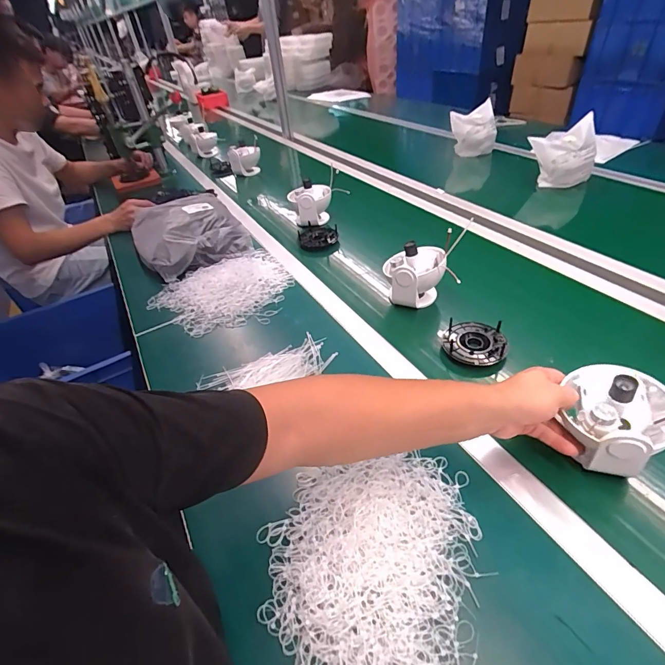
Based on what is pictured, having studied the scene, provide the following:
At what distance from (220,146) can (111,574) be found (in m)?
1.697

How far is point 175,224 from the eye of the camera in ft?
3.071

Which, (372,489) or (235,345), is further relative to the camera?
(235,345)

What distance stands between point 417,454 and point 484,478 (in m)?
0.085

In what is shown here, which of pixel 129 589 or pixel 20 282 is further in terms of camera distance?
pixel 20 282

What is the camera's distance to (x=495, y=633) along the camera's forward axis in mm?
359

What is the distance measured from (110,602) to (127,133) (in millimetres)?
1308

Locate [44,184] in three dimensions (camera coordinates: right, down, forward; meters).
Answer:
(-0.868, -0.446, 1.177)

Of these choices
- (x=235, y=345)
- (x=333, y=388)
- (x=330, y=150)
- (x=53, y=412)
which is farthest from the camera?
(x=330, y=150)

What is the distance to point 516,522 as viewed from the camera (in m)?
0.440

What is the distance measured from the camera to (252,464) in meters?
0.336

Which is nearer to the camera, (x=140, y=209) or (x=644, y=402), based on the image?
(x=644, y=402)

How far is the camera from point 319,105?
2345 millimetres

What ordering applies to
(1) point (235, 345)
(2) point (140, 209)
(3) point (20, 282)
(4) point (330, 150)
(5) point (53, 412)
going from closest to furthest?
1. (5) point (53, 412)
2. (1) point (235, 345)
3. (2) point (140, 209)
4. (3) point (20, 282)
5. (4) point (330, 150)

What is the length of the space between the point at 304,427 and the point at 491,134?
4.271ft

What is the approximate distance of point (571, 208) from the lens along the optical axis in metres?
1.137

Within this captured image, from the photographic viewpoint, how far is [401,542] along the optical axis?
401 millimetres

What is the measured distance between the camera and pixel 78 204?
66.68 inches

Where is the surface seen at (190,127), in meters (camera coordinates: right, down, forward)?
(-0.612, -0.883, 1.680)

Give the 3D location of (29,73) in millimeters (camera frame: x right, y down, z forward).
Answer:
(-769, -658, 990)

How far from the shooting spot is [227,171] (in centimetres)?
147.1

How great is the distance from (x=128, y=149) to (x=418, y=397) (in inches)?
50.51

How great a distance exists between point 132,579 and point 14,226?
112.9cm
